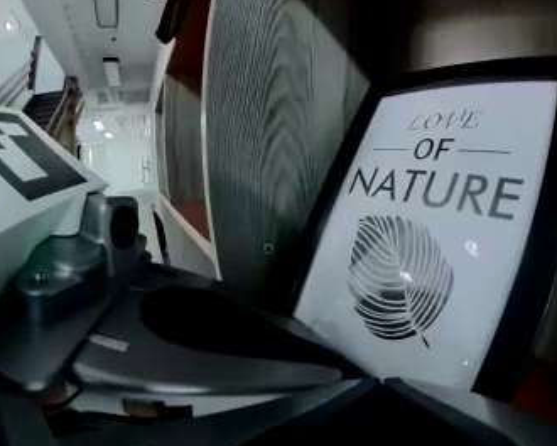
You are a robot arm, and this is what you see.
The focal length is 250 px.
The spot at pixel [414, 107] lies at roughly 14.3 centimeters from the camera.
Checking the spot at pixel [497, 225] against the spot at pixel [427, 254], the farther from the camera turns out to be the spot at pixel [427, 254].
Seen from the camera, the spot at pixel [313, 267] lies further off than the spot at pixel [463, 352] by about 9.7 centimeters.
From the lens, the spot at pixel [443, 103] is about 12.4 centimeters away.
The spot at pixel [497, 225] and the spot at pixel [512, 184] are 2.0 centimeters apart.
The spot at pixel [512, 184] has a depth from the camera of 7.8 centimeters.
